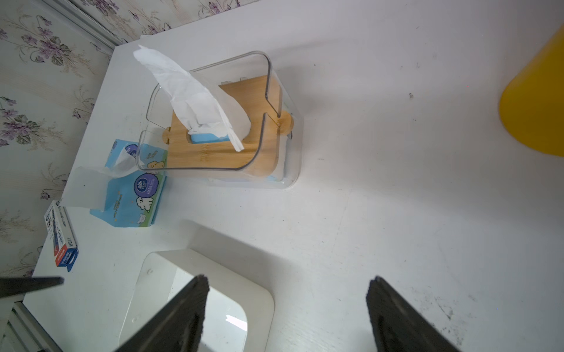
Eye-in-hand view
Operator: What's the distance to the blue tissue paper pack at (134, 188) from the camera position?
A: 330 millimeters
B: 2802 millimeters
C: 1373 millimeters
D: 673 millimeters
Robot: A
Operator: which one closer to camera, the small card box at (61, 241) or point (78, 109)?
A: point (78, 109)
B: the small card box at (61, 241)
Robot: B
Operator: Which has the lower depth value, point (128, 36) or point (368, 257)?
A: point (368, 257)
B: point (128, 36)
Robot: A
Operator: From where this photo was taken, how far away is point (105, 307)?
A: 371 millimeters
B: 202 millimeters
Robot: A
